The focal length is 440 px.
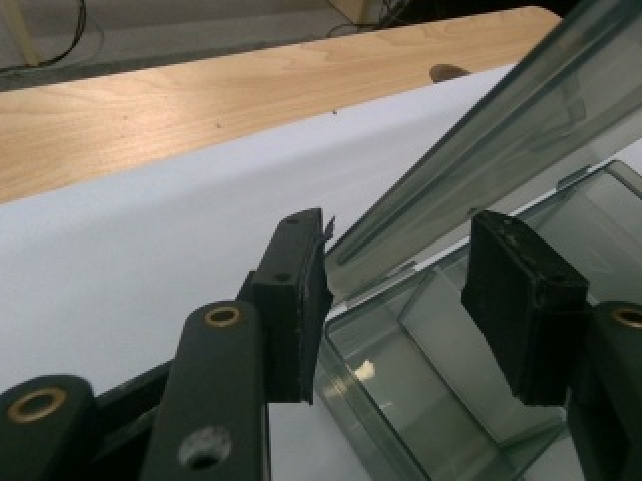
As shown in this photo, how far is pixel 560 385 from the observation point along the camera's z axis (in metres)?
0.075

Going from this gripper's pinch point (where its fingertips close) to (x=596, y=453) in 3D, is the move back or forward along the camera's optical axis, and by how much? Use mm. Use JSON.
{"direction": "back", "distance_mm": 46}

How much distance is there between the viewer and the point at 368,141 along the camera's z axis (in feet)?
0.837

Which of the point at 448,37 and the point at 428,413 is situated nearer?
the point at 428,413

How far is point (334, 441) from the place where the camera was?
15.1cm

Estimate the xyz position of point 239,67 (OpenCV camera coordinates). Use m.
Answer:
(-0.057, -0.122, 0.312)

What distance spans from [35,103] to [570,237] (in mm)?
294

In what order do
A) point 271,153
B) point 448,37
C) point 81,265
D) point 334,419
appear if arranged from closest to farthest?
point 334,419
point 81,265
point 271,153
point 448,37

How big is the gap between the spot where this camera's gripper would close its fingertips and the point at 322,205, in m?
0.111

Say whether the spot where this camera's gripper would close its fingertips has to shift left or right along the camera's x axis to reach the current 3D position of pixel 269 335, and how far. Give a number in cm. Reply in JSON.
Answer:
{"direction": "left", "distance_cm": 2.7}

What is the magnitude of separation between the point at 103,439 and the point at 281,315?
32 millimetres

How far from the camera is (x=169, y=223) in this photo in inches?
7.68

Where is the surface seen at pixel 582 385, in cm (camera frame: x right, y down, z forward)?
(4.4, 2.4, 7.0)

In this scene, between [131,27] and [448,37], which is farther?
[131,27]

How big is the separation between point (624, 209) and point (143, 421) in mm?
244

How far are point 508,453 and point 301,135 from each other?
0.184 m

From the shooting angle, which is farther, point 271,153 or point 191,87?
point 191,87

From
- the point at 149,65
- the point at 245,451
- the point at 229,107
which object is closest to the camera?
the point at 245,451

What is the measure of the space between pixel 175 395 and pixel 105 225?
15.1cm

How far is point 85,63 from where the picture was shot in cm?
129.0

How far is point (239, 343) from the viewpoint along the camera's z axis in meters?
0.068

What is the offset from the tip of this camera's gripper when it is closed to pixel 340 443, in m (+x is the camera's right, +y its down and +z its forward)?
(-0.011, 0.069, 0.041)

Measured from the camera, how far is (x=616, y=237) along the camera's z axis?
18.6cm

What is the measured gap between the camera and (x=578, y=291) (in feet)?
0.227

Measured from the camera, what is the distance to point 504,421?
0.531ft

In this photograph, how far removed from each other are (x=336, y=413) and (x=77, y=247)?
0.397 feet

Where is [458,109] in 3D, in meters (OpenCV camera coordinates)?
(0.095, -0.091, 0.295)
